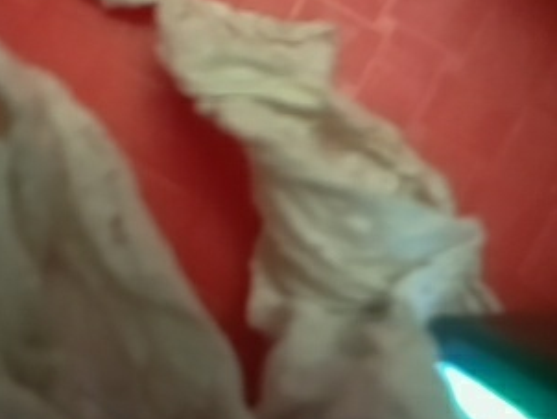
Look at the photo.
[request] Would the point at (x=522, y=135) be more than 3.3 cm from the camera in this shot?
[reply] Yes
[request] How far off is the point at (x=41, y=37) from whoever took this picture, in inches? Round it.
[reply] The depth is 2 in.
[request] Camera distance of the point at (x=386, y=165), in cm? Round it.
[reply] That's 6 cm.
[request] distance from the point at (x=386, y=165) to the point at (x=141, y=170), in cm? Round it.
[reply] ~2 cm
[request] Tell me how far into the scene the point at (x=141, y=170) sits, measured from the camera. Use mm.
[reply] The depth is 60 mm.
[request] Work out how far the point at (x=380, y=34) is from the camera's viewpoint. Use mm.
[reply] Close to 61 mm.
